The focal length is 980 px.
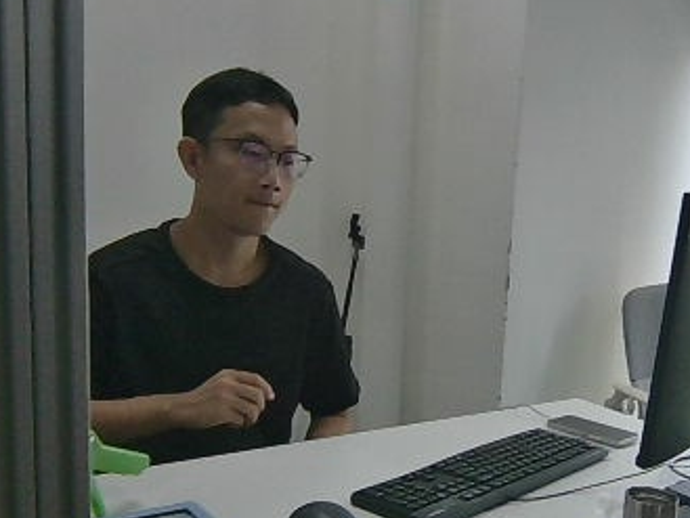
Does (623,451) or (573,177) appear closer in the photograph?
(623,451)

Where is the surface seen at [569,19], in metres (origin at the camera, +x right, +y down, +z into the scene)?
(0.576, -0.616, 2.488)

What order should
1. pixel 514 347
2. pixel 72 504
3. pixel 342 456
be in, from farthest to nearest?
pixel 514 347 → pixel 342 456 → pixel 72 504

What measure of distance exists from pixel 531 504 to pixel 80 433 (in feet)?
2.775

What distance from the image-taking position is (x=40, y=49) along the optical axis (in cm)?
53.6

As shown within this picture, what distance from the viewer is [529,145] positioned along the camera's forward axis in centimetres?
246.2

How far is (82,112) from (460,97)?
2118 millimetres

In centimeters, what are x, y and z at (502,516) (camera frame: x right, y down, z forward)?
(20.3, 33.5, 123.8)

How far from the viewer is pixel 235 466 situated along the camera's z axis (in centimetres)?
140.4

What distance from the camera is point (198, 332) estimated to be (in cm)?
150.9

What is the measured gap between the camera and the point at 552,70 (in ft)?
8.127

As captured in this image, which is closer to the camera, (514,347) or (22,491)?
(22,491)

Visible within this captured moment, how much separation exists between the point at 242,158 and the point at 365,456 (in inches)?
18.72

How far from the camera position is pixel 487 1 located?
2.498 meters

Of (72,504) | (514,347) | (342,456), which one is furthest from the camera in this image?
(514,347)

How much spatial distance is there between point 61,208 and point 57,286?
4.3 centimetres

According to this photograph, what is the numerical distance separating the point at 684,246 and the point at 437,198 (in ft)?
5.492

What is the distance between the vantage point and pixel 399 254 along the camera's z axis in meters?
2.811

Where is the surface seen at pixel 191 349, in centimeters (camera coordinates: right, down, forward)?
(-22.7, 13.6, 150.4)

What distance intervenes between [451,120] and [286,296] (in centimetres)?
118.1

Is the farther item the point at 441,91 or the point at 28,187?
the point at 441,91

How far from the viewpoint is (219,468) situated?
140.2 cm

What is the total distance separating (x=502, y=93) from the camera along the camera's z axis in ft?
8.107
